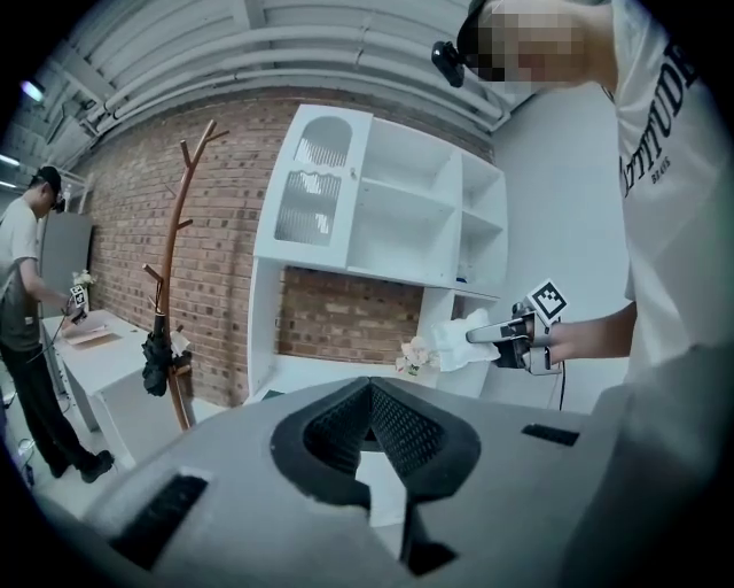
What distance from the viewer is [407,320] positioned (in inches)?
36.40

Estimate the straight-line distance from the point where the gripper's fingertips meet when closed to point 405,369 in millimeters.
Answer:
659

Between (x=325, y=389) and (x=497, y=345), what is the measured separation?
0.340 meters

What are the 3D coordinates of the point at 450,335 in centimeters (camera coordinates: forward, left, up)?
(30.2, -15.6, -8.1)

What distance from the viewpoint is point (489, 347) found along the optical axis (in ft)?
0.910

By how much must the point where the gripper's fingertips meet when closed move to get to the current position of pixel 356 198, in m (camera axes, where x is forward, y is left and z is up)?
(0.409, 0.043, 0.361)

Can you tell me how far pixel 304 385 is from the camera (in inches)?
26.68

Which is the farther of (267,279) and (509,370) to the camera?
(509,370)

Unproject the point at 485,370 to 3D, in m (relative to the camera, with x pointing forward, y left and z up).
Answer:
(0.679, -0.557, -0.363)

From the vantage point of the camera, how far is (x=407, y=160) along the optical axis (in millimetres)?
739

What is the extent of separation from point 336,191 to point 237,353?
0.921 m

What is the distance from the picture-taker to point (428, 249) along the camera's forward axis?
0.795 meters

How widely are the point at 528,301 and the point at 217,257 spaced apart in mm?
1190

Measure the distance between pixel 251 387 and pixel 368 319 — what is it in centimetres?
60.2

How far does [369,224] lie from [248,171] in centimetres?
75.2

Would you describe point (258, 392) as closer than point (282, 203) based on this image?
No

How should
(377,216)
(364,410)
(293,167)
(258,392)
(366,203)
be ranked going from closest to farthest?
(364,410), (293,167), (258,392), (366,203), (377,216)

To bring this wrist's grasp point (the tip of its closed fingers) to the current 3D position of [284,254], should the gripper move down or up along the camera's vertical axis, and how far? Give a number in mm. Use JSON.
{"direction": "up", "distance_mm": 172}

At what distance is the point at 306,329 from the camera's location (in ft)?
2.743

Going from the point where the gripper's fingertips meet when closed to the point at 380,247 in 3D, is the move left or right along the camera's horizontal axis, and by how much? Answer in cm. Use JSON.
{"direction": "right", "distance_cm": 5.4}

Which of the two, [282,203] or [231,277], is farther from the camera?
[231,277]

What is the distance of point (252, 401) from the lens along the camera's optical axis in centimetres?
49.1

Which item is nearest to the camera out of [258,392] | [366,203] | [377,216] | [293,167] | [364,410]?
[364,410]

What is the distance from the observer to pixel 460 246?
0.855 meters

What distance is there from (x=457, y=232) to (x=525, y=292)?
0.663 metres

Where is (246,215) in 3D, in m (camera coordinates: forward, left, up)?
(0.746, 0.626, 0.403)

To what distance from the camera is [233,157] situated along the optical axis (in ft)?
2.279
